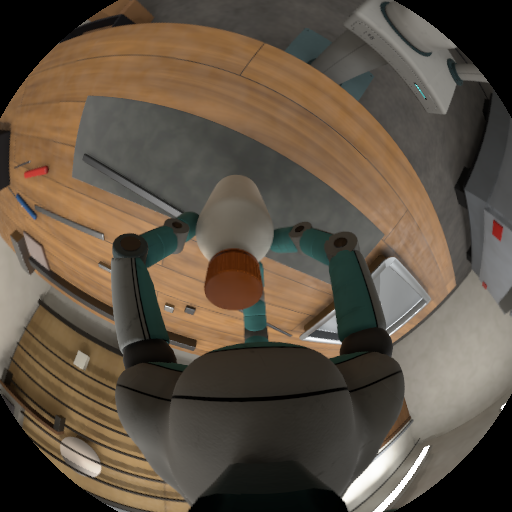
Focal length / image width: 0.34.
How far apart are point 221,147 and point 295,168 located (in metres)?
0.145

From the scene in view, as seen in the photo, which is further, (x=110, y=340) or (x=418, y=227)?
(x=110, y=340)

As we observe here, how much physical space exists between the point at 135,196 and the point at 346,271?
41.4cm

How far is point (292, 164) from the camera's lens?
0.973 feet

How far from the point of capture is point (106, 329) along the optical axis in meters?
1.424

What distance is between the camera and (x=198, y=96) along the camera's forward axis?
0.687ft

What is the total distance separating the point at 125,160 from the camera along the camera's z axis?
0.259 meters

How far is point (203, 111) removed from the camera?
22.9 cm

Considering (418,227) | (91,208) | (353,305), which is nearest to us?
(353,305)

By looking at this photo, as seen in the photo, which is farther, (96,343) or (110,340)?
(110,340)

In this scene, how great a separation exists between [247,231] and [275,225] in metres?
0.270

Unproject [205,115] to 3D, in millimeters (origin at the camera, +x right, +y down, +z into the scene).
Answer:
(-91, -253, 235)

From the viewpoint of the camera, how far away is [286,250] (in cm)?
14.3

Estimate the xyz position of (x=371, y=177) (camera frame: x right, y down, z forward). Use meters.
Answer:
(0.260, -0.177, 0.307)

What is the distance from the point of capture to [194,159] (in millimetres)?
282

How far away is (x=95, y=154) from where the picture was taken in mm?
231

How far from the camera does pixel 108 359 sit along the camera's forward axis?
45.30 inches

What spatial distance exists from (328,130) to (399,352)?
6179mm

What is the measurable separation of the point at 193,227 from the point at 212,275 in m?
0.063

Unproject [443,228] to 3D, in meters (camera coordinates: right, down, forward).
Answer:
(2.506, -0.368, 1.347)

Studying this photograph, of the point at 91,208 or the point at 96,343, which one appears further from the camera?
the point at 96,343

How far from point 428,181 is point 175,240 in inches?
84.40

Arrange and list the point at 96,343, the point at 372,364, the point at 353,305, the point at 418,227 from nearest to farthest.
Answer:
the point at 372,364 < the point at 353,305 < the point at 418,227 < the point at 96,343
